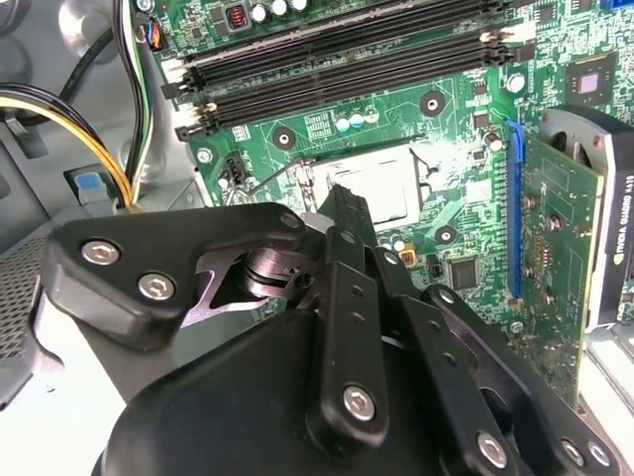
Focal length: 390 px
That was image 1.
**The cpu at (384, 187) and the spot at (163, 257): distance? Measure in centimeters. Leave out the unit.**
14.7

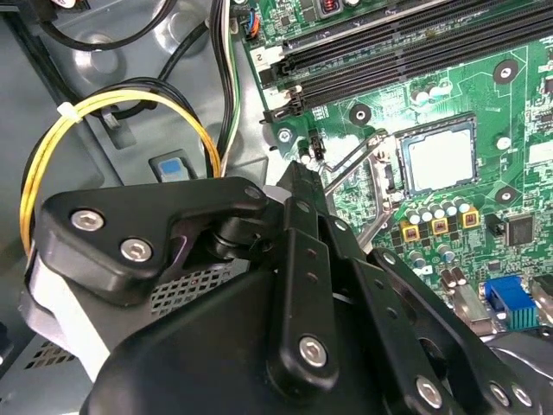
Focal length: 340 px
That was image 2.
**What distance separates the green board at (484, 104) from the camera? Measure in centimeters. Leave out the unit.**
18.3

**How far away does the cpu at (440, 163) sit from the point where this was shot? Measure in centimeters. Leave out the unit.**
19.5

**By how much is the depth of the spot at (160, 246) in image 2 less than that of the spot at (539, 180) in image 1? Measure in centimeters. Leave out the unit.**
9.9

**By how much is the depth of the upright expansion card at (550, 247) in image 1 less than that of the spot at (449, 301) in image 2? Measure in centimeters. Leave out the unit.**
7.1

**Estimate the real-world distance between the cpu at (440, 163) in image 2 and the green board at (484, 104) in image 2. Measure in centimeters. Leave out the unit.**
3.8

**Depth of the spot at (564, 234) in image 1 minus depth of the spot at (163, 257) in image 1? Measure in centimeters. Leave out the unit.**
8.2

